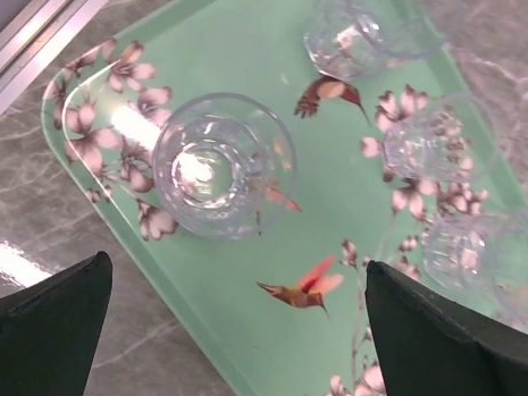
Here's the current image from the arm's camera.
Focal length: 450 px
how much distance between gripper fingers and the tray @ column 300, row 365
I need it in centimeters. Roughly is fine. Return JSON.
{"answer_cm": 24}
